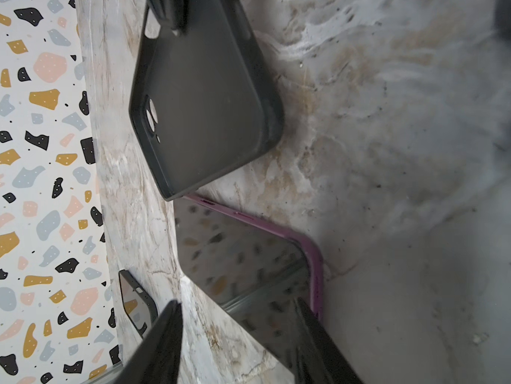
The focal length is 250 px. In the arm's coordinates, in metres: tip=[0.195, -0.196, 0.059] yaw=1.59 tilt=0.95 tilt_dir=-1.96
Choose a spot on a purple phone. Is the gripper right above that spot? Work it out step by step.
Purple phone: pixel (250, 262)
Going straight down, the gripper lands at: (308, 275)
Offset right in the image ≈ -0.040 m
Offset up in the image ≈ -0.009 m, after correcting for the viewing angle (in raw pixels, the point is above the landing spot)
Image right, in the arm's axes = (cos(yaw), sin(yaw)) = (cos(1.59), sin(1.59)) = (-0.019, 1.000)
Image up, in the arm's axes = (-sin(yaw), cos(yaw)) = (-1.000, -0.019)
Move = offset right · image right + offset up · image up = -0.040 · (-0.019, 1.000) + (-0.009) · (-1.000, -0.019) = (0.010, -0.040) m
New position = tip + move = (0.195, -0.196) + (0.010, -0.040) = (0.205, -0.236) m
Length of the move = √(0.010² + (-0.040)²) = 0.041 m
Lined up (within 0.02 m)? 0.041 ≥ 0.02, so no
